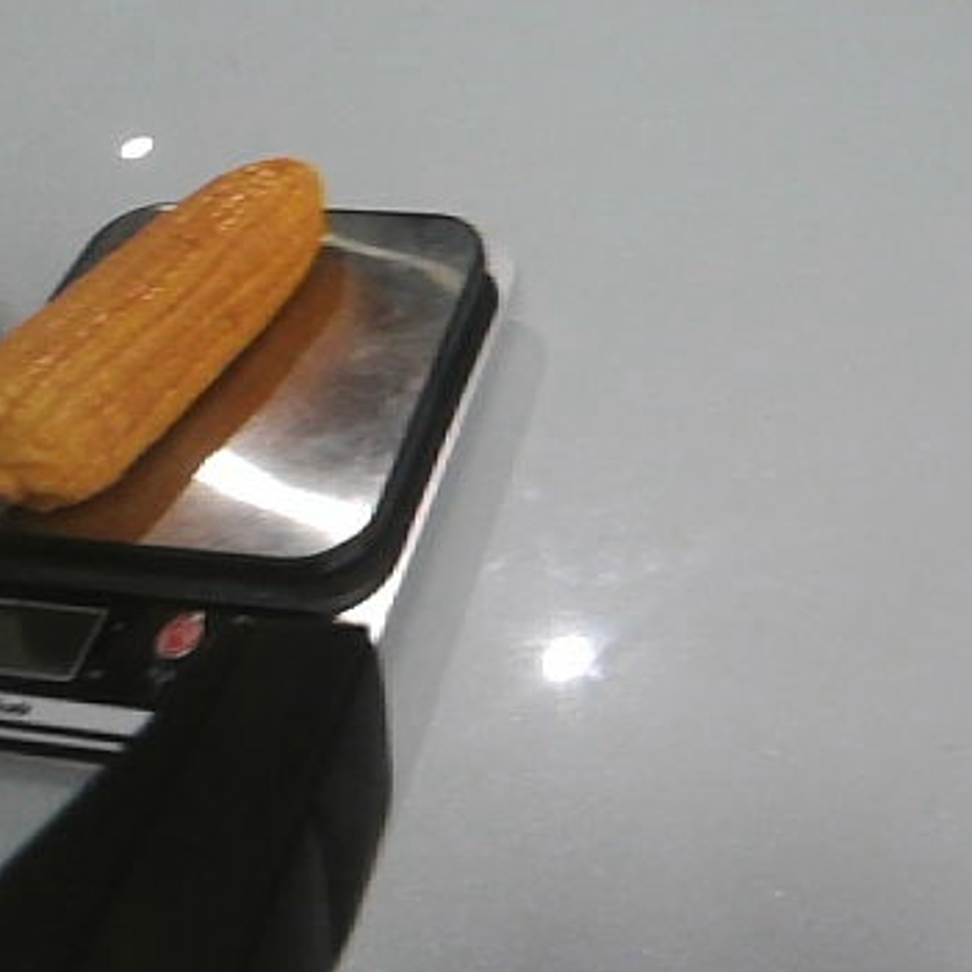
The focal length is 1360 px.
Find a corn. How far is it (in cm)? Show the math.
Position in the image: (98, 372)
Endpoints: (92, 269), (205, 387)
Apparent size = √((205 − 92)² + (387 − 269)²) = 163 px
Physical size ≈ 4.5 cm
Depth = focal length × physical size ÷ apparent size = 1360 × 4.5 ÷ 163 = 37.5 cm
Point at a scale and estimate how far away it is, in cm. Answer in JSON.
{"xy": [26, 632], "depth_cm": 36.4}
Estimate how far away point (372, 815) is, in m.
0.11
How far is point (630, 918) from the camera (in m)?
0.32
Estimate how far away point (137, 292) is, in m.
0.38
